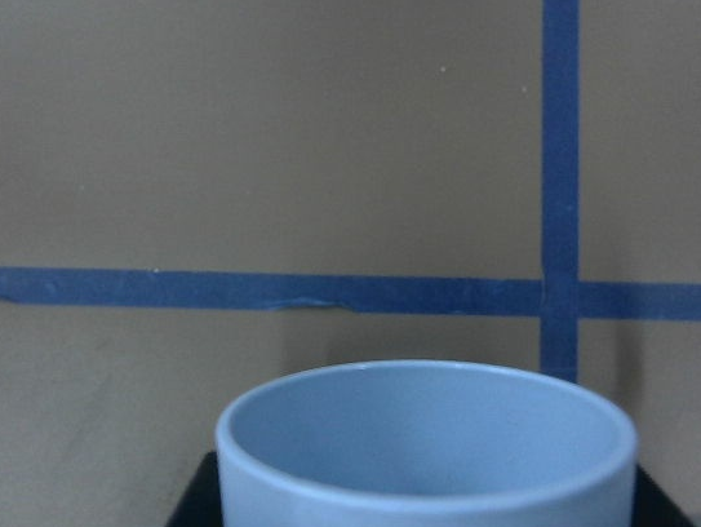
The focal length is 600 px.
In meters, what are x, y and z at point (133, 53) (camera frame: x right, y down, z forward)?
(-0.059, -0.057, 0.162)

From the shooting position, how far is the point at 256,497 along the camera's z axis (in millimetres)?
105

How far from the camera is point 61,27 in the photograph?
0.533 ft

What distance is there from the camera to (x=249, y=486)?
0.350 ft

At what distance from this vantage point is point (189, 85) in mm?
161

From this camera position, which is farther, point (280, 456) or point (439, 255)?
point (439, 255)

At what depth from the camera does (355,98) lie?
0.524 ft

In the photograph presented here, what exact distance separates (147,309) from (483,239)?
0.091m

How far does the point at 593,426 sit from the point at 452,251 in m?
0.054

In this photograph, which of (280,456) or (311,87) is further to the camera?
(311,87)

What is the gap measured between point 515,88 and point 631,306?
0.066 meters

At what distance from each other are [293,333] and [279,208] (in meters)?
0.033

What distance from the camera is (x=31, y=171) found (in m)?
0.162

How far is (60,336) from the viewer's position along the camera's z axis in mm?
161

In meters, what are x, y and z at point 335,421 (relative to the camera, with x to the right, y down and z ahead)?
(-0.004, 0.037, 0.142)

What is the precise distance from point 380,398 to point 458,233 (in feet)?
0.157

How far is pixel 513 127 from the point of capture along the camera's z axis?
15.8cm

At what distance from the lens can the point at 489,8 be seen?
0.522 ft

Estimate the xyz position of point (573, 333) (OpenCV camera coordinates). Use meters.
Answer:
(0.059, 0.019, 0.157)

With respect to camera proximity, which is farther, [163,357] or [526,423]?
[163,357]

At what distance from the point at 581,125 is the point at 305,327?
91mm
